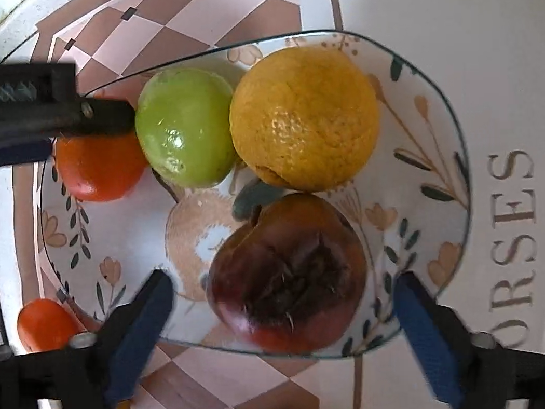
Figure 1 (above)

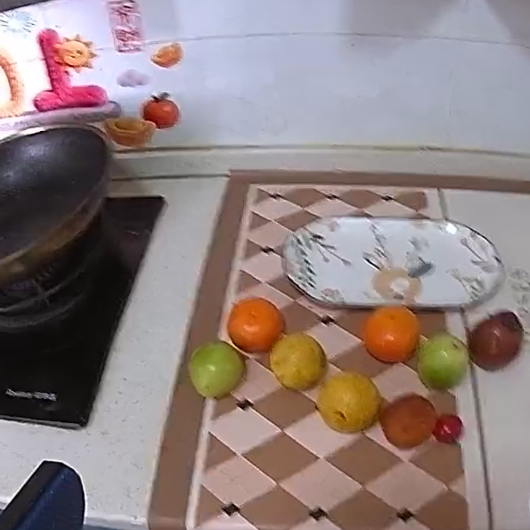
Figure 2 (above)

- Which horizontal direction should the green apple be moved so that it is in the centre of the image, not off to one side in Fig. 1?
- Right.
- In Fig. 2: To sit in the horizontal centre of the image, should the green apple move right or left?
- Left.
